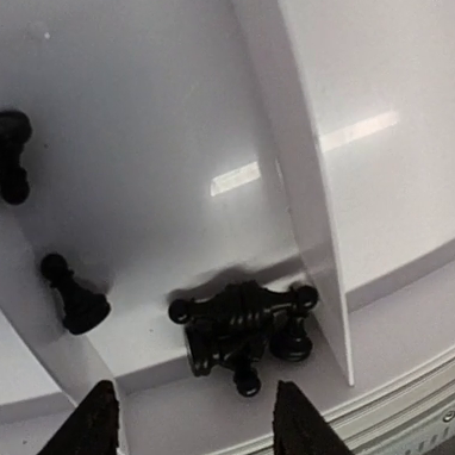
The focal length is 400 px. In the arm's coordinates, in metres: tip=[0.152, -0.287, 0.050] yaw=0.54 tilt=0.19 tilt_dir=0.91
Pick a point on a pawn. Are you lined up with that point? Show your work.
Pawn: at (75, 295)
Spot straight below the gripper: (178, 323)
Error right in the picture: about -0.031 m
Error up in the picture: about 0.014 m
Picture right, in the arm's axes = (cos(yaw), sin(yaw)) = (cos(0.54), sin(0.54)) = (0.858, 0.514)
Picture up, in the arm's axes = (-sin(yaw), cos(yaw)) = (-0.514, 0.858)
Move = error right * picture right + error up * picture up = -0.031 * (0.858, 0.514) + 0.014 * (-0.514, 0.858) = (-0.034, -0.004) m
Goal = tip + move = (0.152, -0.287) + (-0.034, -0.004) = (0.118, -0.291) m
Length of the move = sqrt((-0.034)^2 + (-0.004)^2) = 0.034 m
Lined up (within 0.02 m)? 0.034 >= 0.02, so no
